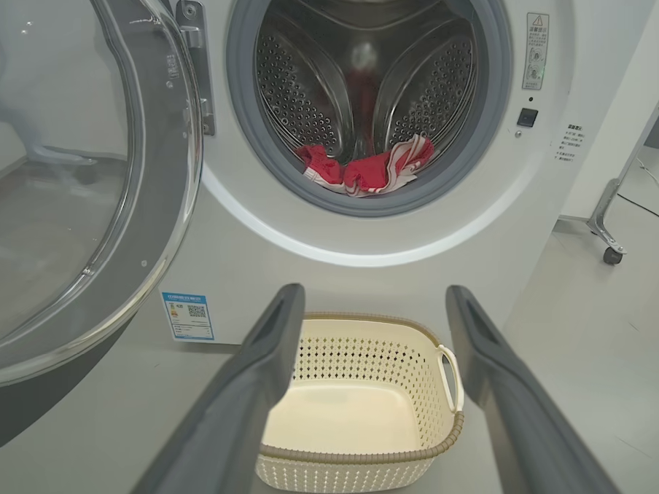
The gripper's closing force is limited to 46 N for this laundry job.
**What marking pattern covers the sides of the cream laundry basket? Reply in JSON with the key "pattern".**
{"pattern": "rows of small holes"}

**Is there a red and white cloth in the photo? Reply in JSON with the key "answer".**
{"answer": "yes"}

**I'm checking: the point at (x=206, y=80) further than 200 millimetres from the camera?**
yes

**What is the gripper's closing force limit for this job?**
The closing force limit is 46 N.

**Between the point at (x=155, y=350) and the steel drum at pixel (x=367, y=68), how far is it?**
approximately 591 millimetres

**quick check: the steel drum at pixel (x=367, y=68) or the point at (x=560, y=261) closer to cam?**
the steel drum at pixel (x=367, y=68)

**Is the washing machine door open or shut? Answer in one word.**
Open

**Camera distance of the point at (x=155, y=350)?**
approximately 622 millimetres

